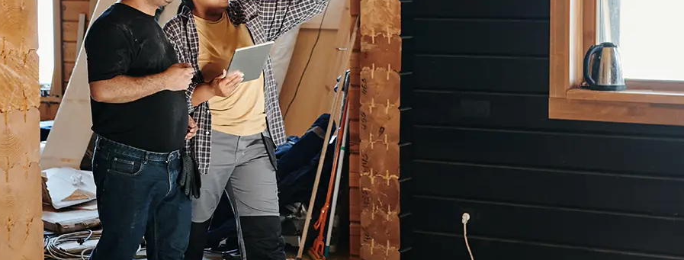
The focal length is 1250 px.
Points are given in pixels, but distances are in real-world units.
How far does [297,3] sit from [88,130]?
3.67 metres

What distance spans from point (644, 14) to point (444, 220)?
1.22 metres

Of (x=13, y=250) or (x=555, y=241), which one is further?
(x=555, y=241)

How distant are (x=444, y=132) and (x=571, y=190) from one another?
60 cm

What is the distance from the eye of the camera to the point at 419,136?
5.50 meters

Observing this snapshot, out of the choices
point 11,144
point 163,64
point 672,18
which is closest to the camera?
point 11,144

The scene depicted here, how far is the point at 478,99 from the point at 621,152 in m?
0.64

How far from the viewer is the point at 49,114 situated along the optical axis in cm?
914

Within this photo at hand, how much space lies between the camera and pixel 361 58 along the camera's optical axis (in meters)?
5.50

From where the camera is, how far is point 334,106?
599cm

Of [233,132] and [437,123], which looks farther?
[437,123]

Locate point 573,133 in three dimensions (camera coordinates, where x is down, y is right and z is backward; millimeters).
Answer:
(16, 943, -5180)

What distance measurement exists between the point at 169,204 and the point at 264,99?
1.63ft

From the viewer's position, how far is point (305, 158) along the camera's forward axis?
20.4 ft

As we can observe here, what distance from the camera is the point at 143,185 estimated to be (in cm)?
396

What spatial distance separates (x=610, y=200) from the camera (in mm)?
5146

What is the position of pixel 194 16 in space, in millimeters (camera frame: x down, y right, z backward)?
(-384, -497, -4204)

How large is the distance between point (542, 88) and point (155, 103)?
75.6 inches

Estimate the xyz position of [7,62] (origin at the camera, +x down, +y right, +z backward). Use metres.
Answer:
(-0.18, -0.89, -3.29)

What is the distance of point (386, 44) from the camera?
5378 millimetres

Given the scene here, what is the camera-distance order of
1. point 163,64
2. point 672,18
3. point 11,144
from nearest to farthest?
point 11,144 < point 163,64 < point 672,18

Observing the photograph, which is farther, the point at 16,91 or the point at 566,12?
the point at 566,12

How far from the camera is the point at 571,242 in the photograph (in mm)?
5244
